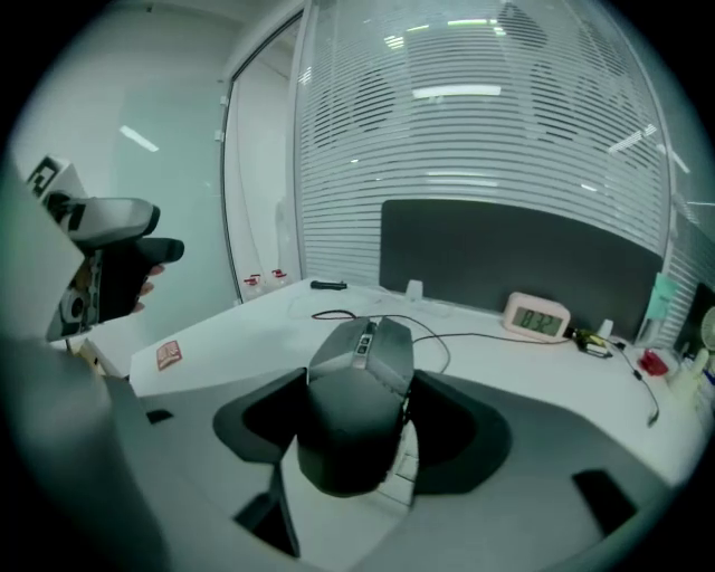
the mouse seen at (352, 407) camera depth ... 6.2 cm
direct distance the mouse seen at (352, 407)–pixel (287, 352) ... 23.6 cm
depth order pixel (329, 225) vs pixel (247, 311) - farther ... Pixel (329, 225)
pixel (506, 312) range from camera ... 29.0 cm
d(pixel (329, 225), pixel (228, 153)) ... 136.7 cm
extra depth of pixel (228, 153) over pixel (396, 305) ... 53.9 cm
pixel (287, 352) camera range ... 25.8 cm
